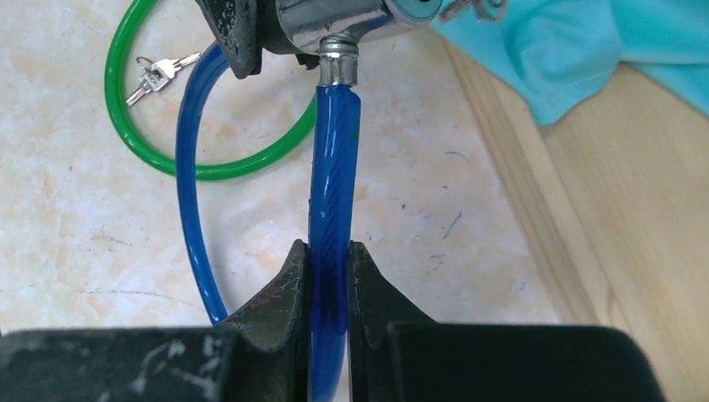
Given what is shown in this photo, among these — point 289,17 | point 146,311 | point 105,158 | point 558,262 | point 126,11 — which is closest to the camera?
point 289,17

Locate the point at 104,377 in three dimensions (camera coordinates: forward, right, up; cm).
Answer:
(3.1, -1.9, -1.4)

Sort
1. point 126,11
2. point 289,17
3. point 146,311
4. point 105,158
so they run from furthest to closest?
point 126,11
point 105,158
point 146,311
point 289,17

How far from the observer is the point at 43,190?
1.027 ft

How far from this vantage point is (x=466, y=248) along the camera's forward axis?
30.7 cm

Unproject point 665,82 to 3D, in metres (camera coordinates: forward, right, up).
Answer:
(0.320, 0.243, 0.092)

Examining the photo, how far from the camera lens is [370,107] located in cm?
32.7

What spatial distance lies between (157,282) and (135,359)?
0.990 feet

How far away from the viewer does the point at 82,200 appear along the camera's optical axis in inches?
12.28

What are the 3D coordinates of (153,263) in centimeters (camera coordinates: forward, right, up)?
(30.4, -15.0, -4.6)

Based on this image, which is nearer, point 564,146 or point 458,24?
point 458,24

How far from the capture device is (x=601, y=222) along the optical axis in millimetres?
306

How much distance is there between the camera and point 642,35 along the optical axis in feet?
1.006

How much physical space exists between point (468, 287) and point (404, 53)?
19.1 cm

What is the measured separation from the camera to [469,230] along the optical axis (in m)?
0.310

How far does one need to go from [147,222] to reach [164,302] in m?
0.061

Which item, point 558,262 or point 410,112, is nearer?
point 558,262

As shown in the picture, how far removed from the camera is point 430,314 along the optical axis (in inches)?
11.75

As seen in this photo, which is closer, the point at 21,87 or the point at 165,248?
the point at 165,248

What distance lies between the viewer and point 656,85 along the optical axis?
32.5cm

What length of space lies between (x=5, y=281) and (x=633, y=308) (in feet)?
1.511

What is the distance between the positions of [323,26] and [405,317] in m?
0.074

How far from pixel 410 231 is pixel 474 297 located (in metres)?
0.066
